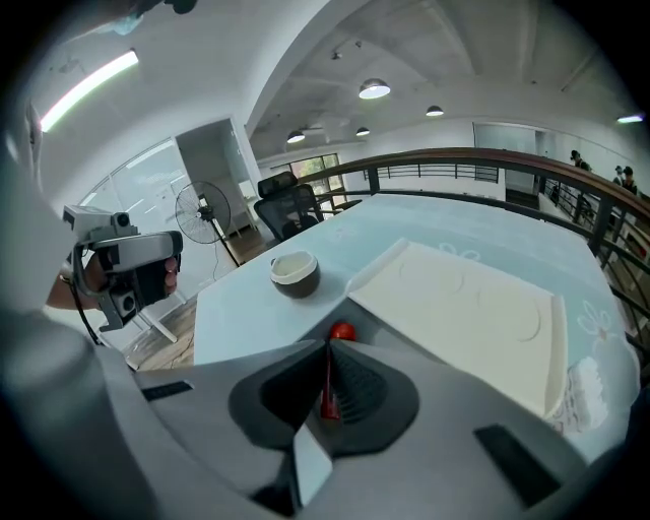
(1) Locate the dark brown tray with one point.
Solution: Not in view.
(2) what is distance of the spot at x=302, y=236 to the camera
Measure in centimetres.
Solution: Around 59.2 cm.
(3) Report the depth value at the spot at x=412, y=277. Measure in centimetres.
Solution: Around 17.9 cm.
(4) Report the depth value at the office chair. Measure in centimetres.
Solution: Around 121.2 cm.
